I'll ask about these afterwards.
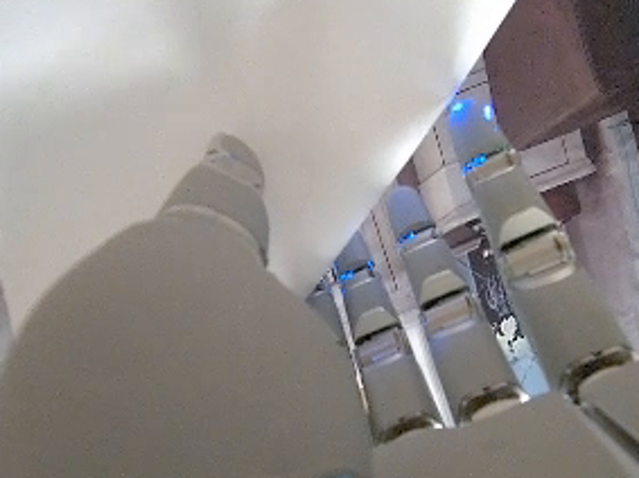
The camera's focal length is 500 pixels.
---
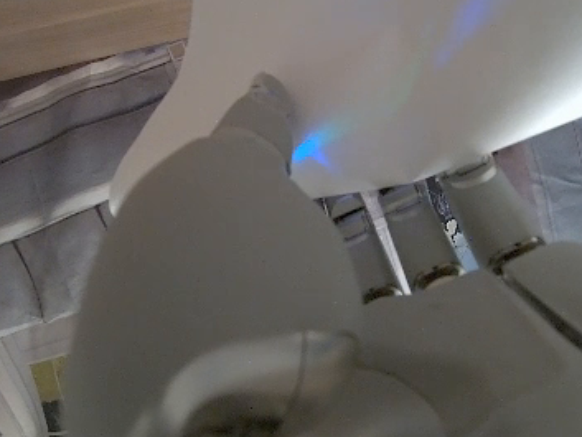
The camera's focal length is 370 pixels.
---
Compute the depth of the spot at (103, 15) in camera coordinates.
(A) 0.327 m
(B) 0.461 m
(B)
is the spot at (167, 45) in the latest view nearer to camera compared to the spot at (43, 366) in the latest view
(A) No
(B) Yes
(B)
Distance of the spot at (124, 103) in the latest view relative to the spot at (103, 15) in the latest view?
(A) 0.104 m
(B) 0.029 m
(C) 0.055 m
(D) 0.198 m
(D)
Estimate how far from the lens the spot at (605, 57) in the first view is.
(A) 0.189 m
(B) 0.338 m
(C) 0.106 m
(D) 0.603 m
(D)
